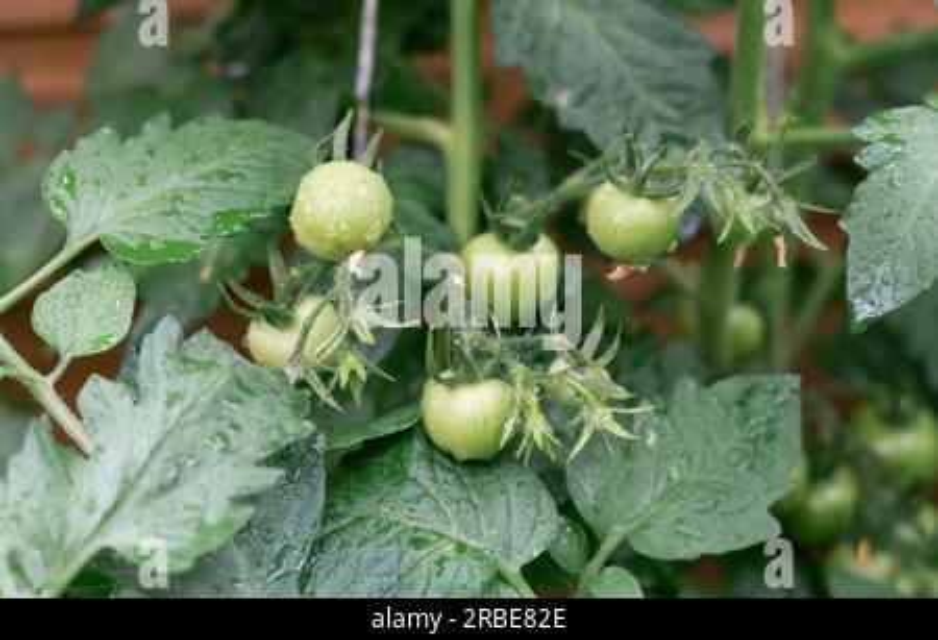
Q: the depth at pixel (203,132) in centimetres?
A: 64.6 centimeters.
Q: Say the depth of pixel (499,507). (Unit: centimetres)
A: 62.1 centimeters.
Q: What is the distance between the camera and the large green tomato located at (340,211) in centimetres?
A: 60.2 centimeters.
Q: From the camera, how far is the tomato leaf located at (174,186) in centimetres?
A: 63.6 centimeters.
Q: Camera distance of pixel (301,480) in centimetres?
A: 60.4 centimeters.
